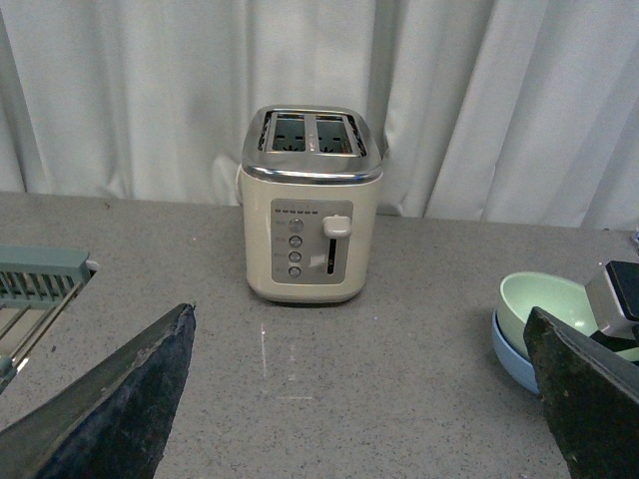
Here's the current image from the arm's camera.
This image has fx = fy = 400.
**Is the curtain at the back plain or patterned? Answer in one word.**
Plain

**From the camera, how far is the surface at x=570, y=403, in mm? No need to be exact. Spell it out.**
Eighty-two millimetres

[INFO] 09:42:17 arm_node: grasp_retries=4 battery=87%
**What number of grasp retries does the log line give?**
The log line gives 4 grasp retries.

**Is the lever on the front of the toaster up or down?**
The toaster's lever is up.

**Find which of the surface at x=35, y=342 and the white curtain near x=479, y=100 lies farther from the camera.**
The white curtain near x=479, y=100

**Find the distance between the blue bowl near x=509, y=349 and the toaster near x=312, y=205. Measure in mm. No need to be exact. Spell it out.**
Two hundred forty millimetres

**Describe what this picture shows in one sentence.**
A cream and silver toaster stands on a grey surface in front of a white curtain, with a grey-green rack on the left and a green bowl and a blue bowl on the right.

